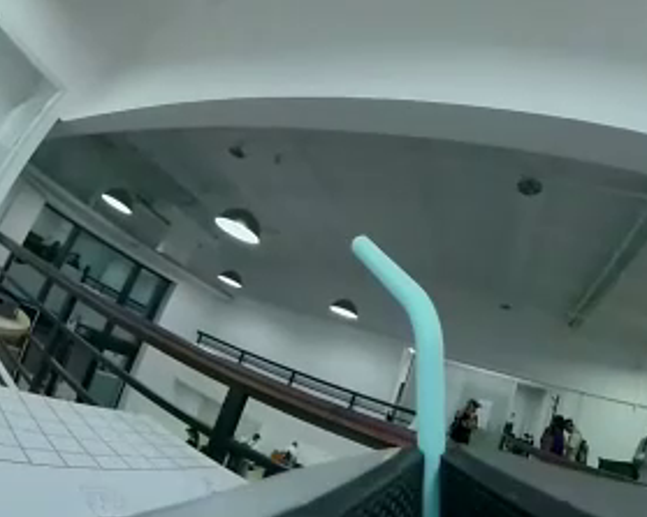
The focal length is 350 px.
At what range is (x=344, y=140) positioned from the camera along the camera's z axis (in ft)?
11.940

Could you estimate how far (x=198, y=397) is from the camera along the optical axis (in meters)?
6.846

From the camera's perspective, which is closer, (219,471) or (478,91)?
(219,471)

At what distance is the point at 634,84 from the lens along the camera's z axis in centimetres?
95.3

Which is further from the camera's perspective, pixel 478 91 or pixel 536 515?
pixel 478 91

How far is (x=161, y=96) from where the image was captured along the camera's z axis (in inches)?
88.47

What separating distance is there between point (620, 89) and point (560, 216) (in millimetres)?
2623

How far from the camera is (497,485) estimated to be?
6.8cm

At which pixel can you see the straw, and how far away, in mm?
(425, 434), 93 mm

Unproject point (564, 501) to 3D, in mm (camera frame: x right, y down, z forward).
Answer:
(48, 53, 52)

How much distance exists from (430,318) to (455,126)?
1.397 m

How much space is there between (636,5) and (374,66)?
1473 mm

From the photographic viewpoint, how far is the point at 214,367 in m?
1.140

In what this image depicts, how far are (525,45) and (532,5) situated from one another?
16.26 inches

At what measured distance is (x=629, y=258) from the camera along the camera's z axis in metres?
3.001

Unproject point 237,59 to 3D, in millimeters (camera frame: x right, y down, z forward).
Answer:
(-577, -1227, 2096)

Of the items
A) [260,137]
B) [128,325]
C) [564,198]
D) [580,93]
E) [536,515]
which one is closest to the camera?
[536,515]

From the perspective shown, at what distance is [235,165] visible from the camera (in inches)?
193.29
